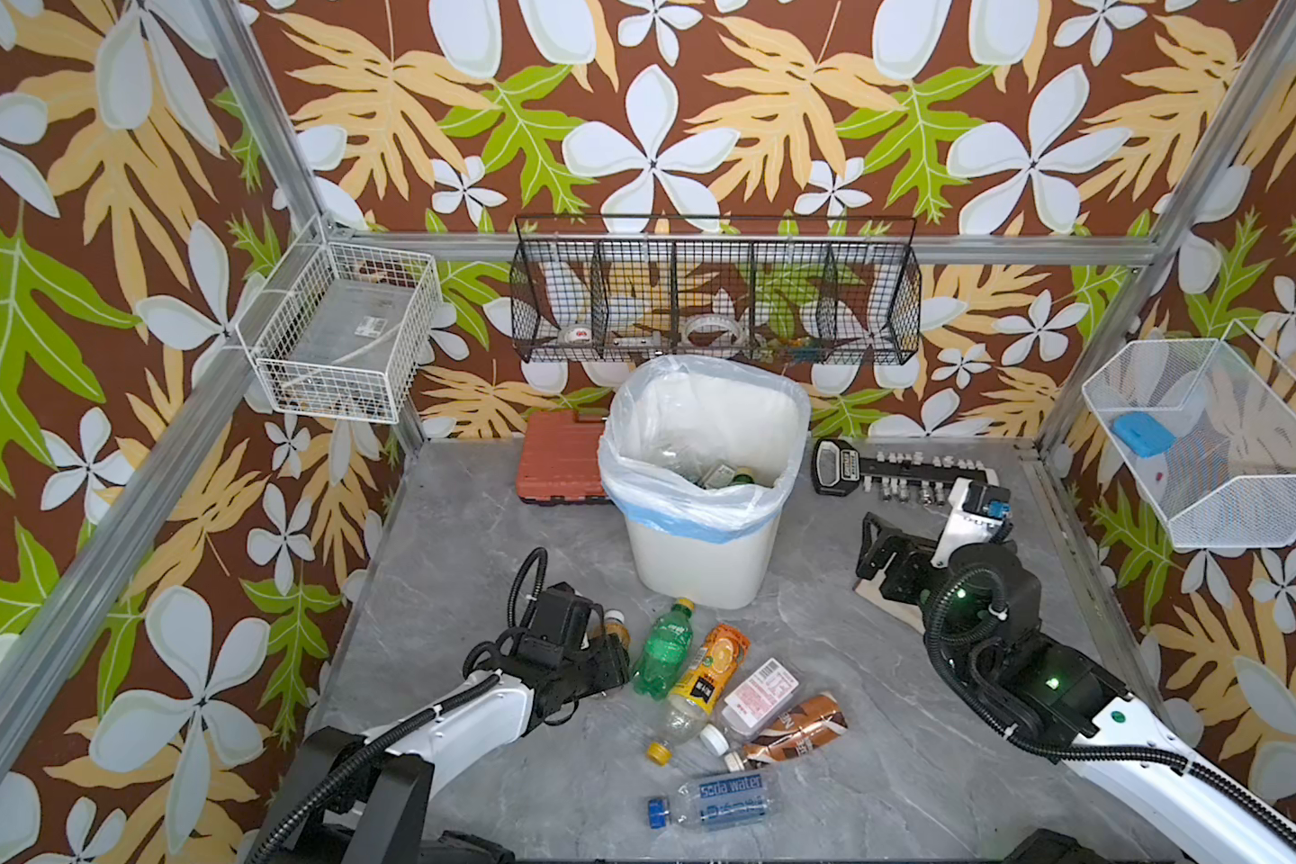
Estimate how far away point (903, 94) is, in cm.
79.8
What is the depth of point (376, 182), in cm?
89.1
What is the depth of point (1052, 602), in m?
1.02
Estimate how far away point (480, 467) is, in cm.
119.6
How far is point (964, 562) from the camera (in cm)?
54.7
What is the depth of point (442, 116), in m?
0.82
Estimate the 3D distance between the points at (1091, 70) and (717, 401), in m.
0.60
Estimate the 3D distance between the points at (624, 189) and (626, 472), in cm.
40.5
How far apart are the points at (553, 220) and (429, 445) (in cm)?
53.2
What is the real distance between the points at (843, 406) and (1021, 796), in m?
0.68
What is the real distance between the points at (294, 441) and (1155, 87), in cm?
118.5
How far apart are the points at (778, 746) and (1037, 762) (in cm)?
34.8
